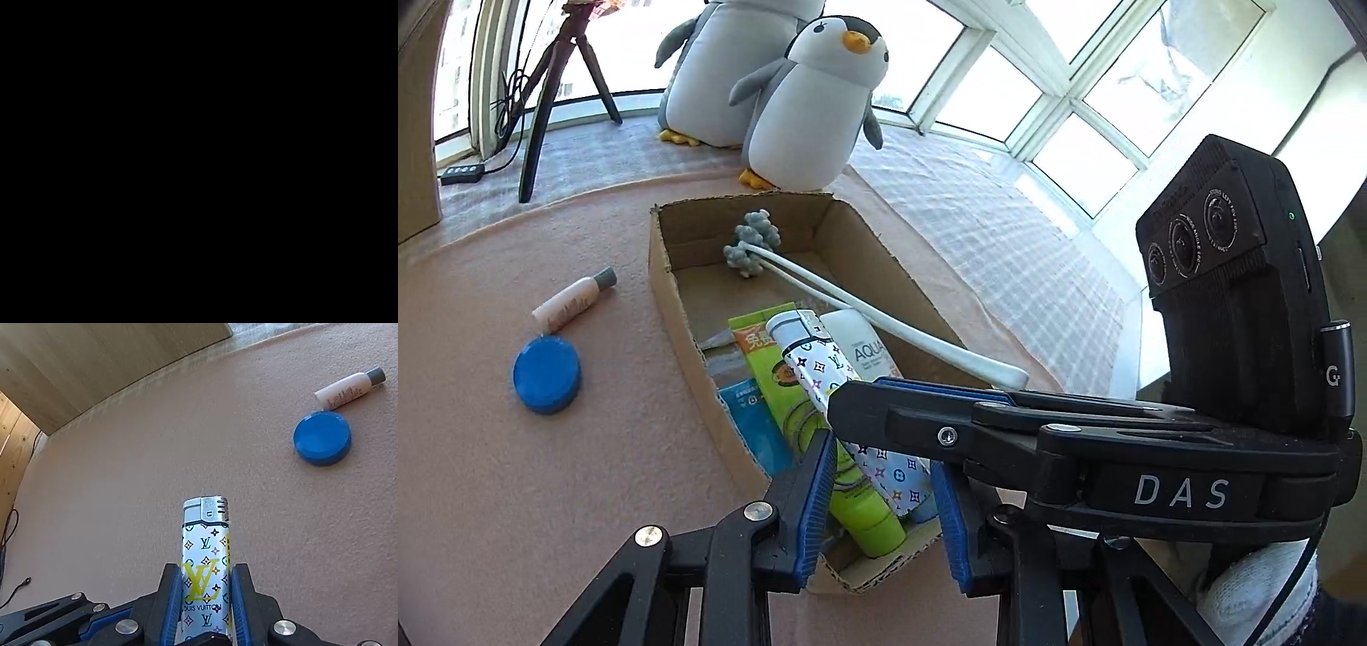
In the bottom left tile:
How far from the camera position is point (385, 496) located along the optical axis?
0.586 ft

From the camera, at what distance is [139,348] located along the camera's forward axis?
1.447ft

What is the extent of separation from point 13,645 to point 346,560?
21.1cm

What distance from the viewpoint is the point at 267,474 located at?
0.249 meters

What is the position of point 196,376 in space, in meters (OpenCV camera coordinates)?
(-0.004, -0.154, 0.389)

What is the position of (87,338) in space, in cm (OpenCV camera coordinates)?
(-19.9, -26.2, 43.8)

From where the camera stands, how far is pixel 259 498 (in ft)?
0.798

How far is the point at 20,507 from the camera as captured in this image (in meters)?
0.598

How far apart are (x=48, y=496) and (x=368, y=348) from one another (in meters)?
0.573

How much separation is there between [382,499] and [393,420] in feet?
0.240

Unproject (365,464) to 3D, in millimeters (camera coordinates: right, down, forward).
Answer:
(130, -17, 198)

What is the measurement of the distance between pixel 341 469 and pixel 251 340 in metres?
0.246

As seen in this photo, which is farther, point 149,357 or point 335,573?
point 149,357

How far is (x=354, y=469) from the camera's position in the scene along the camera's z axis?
7.97 inches

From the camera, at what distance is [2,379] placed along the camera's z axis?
1.783ft

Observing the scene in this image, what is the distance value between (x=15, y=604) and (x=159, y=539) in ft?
1.255

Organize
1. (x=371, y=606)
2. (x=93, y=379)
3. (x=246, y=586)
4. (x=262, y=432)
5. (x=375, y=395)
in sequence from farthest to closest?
(x=93, y=379), (x=262, y=432), (x=375, y=395), (x=371, y=606), (x=246, y=586)

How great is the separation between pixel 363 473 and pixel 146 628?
193mm

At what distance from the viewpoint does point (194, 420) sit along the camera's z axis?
0.344 metres

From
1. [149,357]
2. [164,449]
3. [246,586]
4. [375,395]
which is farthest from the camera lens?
[149,357]

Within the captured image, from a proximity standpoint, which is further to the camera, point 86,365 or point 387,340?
point 86,365

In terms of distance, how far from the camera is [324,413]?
226mm

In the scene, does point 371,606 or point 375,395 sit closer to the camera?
point 371,606
